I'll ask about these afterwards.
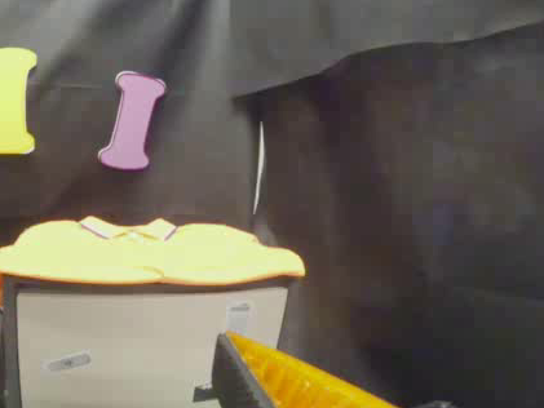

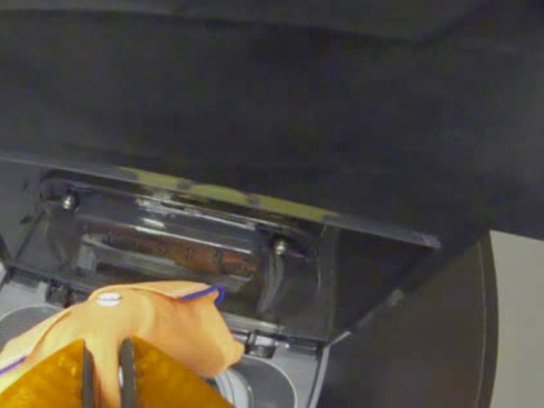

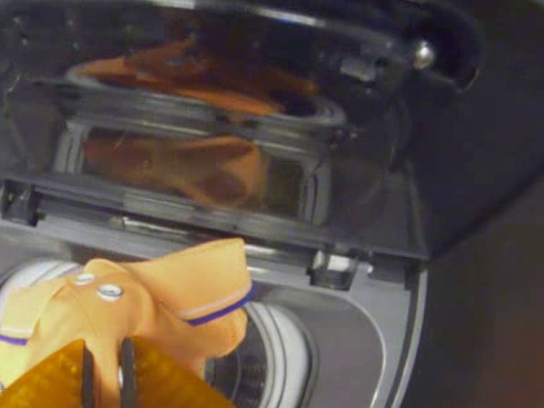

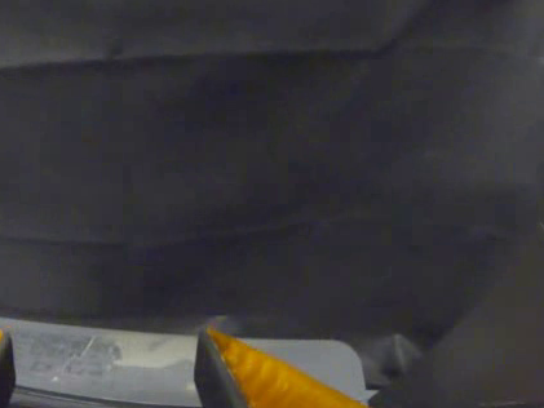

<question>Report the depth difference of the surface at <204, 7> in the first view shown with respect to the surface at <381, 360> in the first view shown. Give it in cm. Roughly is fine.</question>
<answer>The surface at <204, 7> in the first view shown is 29 centimeters farther back.</answer>
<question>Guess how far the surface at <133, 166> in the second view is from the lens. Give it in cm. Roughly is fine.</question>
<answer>74 centimeters or so.</answer>
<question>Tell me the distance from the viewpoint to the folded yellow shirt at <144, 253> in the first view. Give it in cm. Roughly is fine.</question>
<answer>Around 54 centimeters.</answer>
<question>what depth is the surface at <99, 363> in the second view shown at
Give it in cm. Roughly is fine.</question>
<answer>12 centimeters from the camera.</answer>
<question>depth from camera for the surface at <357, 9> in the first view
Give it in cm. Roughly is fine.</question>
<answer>I'd estimate 73 centimeters.</answer>
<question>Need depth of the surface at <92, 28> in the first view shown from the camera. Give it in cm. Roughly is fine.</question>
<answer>The surface at <92, 28> in the first view shown sits about 93 centimeters away.</answer>
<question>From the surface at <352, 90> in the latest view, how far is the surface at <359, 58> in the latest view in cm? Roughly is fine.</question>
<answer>Around 5 centimeters, point to point.</answer>
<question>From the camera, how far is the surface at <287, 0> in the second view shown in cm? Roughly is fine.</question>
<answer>Roughly 44 centimeters from the viewpoint.</answer>
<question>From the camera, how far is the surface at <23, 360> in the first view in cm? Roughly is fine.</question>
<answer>It's roughly 41 centimeters from the lens.</answer>
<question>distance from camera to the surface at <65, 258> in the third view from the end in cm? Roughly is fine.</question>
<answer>It's roughly 34 centimeters from the lens.</answer>
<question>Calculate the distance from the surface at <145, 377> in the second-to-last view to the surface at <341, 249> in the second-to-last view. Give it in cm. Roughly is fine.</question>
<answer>Close to 18 centimeters.</answer>
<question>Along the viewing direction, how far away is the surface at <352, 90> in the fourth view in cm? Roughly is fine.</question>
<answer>I'd estimate 49 centimeters.</answer>
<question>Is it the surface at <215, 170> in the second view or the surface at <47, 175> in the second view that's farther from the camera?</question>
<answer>The surface at <215, 170> in the second view, it's more distant.</answer>
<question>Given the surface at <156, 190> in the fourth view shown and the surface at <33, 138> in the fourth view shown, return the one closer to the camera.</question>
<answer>Looks like the surface at <33, 138> in the fourth view shown.</answer>
